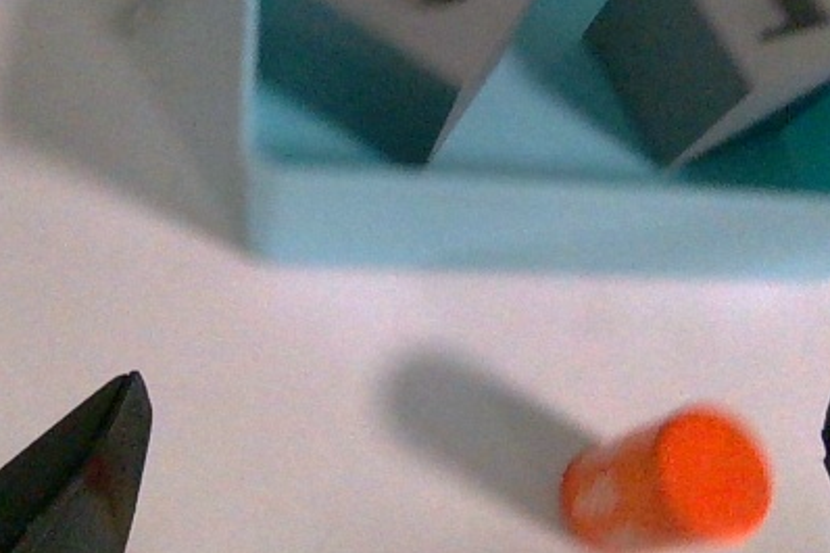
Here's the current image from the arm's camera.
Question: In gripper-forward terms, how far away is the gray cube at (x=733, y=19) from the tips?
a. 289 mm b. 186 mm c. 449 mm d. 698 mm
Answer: a

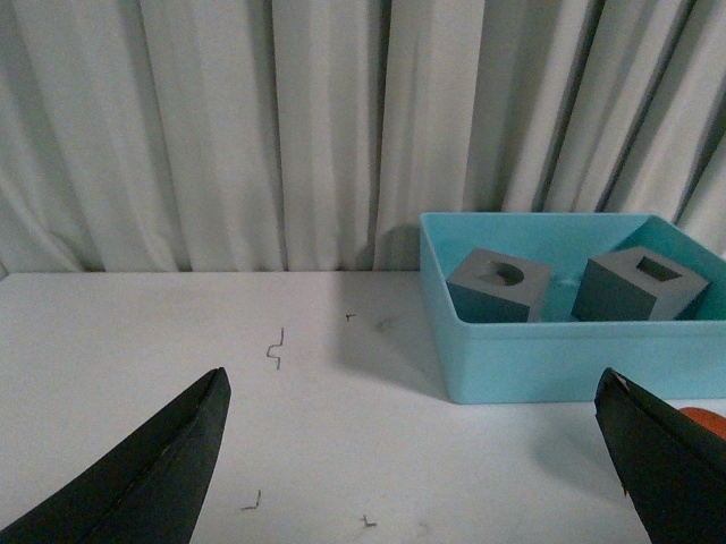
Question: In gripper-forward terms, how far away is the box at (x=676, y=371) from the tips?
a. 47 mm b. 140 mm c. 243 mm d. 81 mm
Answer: c

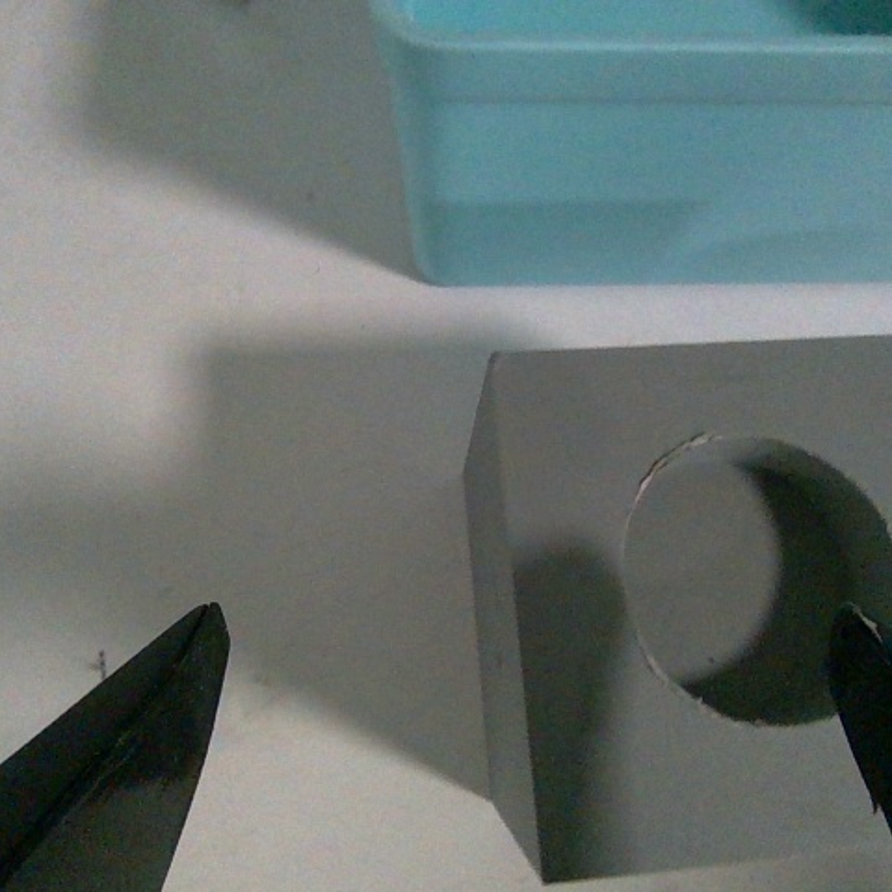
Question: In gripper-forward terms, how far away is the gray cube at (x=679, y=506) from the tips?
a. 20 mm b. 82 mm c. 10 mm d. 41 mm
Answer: d

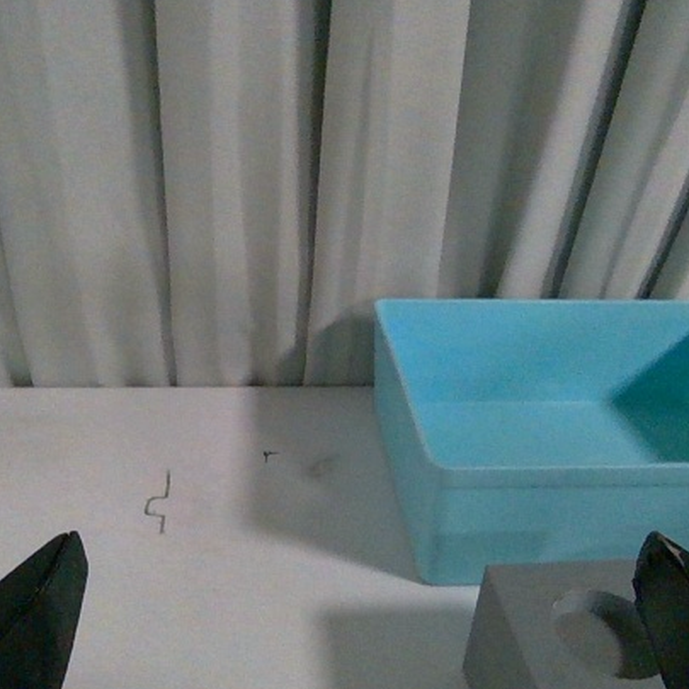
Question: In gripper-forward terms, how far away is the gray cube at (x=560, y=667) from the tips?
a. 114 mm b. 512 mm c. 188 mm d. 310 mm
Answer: a

